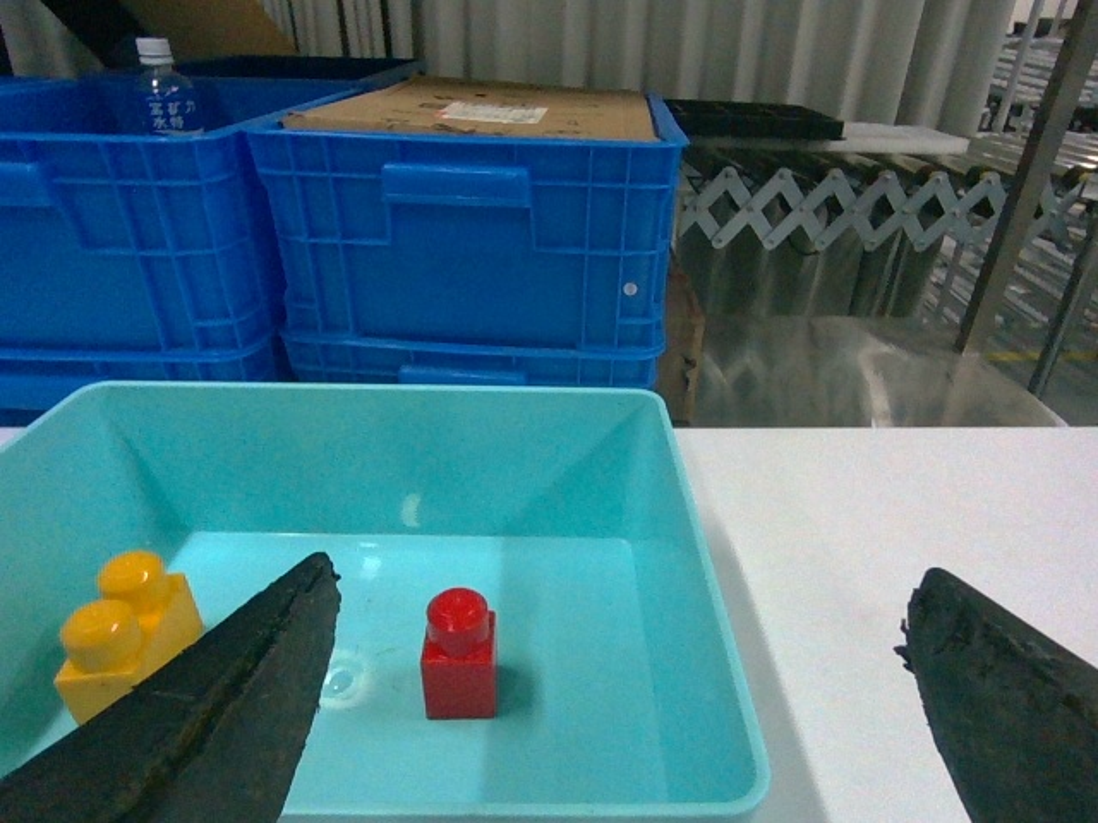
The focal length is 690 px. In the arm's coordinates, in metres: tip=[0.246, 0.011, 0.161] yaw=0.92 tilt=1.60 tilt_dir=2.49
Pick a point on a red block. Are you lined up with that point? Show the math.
Red block: at (458, 643)
Going straight down, the gripper lands: below the image
Offset right in the image ≈ -0.050 m
Offset up in the image ≈ 0.129 m
Image right, in the arm's axes = (cos(yaw), sin(yaw)) = (cos(0.92), sin(0.92)) = (0.606, 0.796)
Image up, in the arm's axes = (-sin(yaw), cos(yaw)) = (-0.796, 0.606)
Move = offset right · image right + offset up · image up = -0.050 · (0.606, 0.796) + 0.129 · (-0.796, 0.606) = (-0.133, 0.038) m
Target = tip + move = (0.246, 0.011) + (-0.133, 0.038) = (0.113, 0.049) m
Distance to move = √((-0.133)² + 0.038²) = 0.138 m
Lined up (within 0.02 m)? 0.138 ≥ 0.02, so no
